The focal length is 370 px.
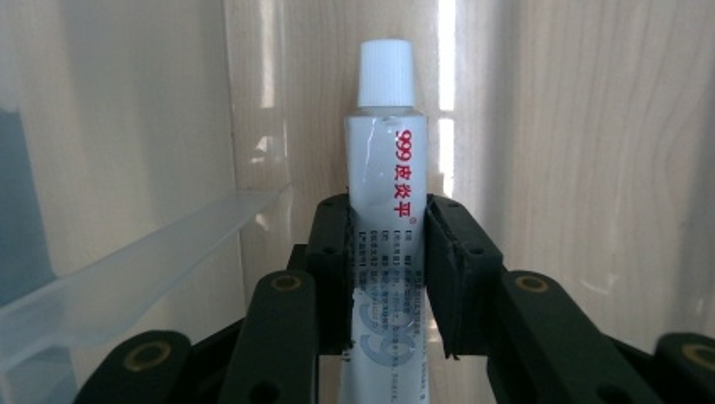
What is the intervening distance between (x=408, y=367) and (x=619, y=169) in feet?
0.333

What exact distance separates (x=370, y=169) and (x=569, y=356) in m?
0.056

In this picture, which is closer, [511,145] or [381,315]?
[381,315]

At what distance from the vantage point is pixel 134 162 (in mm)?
129

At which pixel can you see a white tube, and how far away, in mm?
(385,159), 90 mm

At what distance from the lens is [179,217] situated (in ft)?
0.435

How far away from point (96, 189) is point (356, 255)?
0.102m

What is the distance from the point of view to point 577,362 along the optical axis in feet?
0.168

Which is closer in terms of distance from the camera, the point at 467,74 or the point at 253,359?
the point at 253,359

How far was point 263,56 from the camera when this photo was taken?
12.1cm

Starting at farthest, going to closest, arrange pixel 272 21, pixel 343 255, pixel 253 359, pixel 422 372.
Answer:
pixel 272 21
pixel 422 372
pixel 343 255
pixel 253 359

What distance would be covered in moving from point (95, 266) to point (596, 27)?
188 millimetres

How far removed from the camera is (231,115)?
0.125 m

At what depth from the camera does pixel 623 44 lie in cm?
11.9

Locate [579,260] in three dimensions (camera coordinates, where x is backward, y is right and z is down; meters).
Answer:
(-0.135, 0.083, 0.022)

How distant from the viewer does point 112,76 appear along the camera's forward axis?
12.2 cm

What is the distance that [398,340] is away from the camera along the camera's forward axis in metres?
0.095

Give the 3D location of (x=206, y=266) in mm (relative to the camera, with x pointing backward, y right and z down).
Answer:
(-136, -56, 24)
